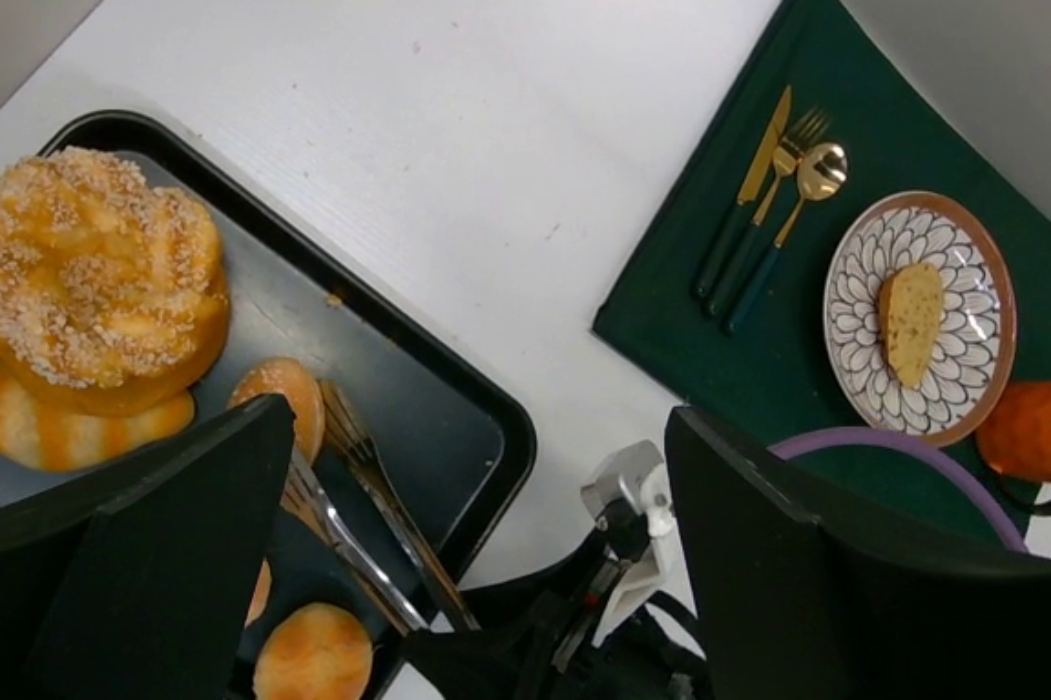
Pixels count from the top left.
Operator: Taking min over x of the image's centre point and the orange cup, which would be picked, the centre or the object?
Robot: the centre
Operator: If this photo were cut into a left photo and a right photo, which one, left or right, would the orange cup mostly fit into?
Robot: right
